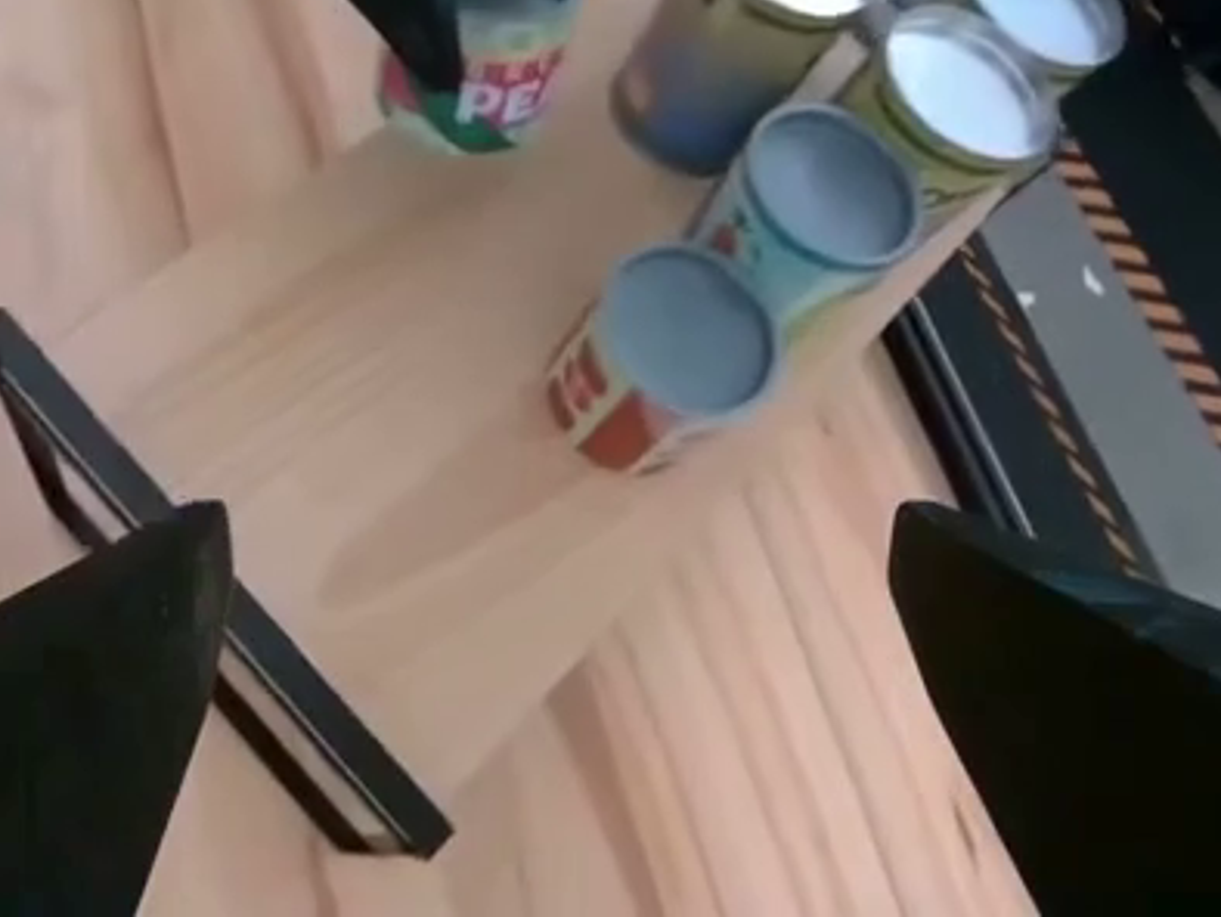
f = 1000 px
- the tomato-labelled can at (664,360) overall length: 81 mm
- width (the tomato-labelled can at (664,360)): 56 mm
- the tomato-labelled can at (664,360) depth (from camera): 324 mm
